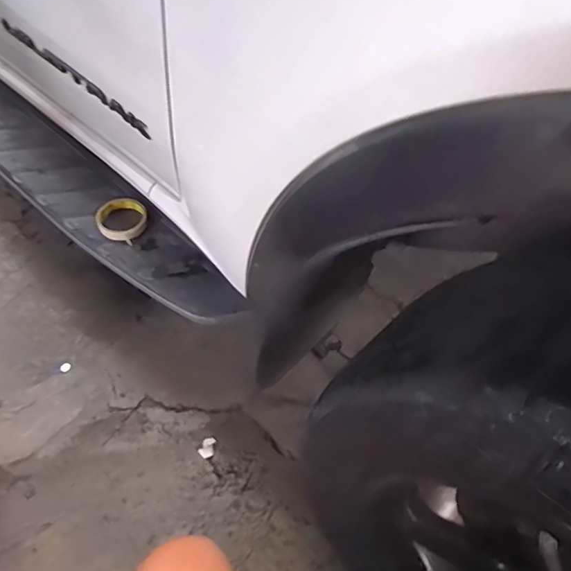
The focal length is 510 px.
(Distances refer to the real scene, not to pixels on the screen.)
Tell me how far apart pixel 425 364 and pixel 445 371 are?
29mm

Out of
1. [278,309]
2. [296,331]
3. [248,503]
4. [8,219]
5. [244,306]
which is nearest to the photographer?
[278,309]

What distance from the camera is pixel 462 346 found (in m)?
0.460

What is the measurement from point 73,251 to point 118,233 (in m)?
0.536

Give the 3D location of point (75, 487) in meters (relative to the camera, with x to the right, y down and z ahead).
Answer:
(-0.414, 0.398, 1.021)

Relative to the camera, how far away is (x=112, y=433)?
1096 mm

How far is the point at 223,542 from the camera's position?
3.116 feet

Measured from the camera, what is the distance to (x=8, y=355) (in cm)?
118.8

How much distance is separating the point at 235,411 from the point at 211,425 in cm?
5.8

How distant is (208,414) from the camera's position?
3.675 ft

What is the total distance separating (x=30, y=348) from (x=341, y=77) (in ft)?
3.120

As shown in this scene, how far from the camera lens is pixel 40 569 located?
924mm

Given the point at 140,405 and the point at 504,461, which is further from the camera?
the point at 140,405

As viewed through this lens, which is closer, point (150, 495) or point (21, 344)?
point (150, 495)

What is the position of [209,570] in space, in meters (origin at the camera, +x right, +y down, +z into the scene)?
(-0.098, 0.368, 0.664)

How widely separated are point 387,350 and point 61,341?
0.940 metres

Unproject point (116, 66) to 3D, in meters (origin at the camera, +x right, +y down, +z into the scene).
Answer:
(-0.364, -0.471, 1.120)

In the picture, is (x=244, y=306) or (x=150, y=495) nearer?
(x=244, y=306)

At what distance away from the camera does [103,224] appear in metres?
0.929

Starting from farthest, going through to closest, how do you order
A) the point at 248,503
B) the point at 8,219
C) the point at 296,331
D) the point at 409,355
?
the point at 8,219 > the point at 248,503 > the point at 296,331 > the point at 409,355

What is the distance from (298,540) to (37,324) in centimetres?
78.3

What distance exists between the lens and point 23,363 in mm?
1182

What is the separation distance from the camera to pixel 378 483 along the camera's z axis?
0.701m
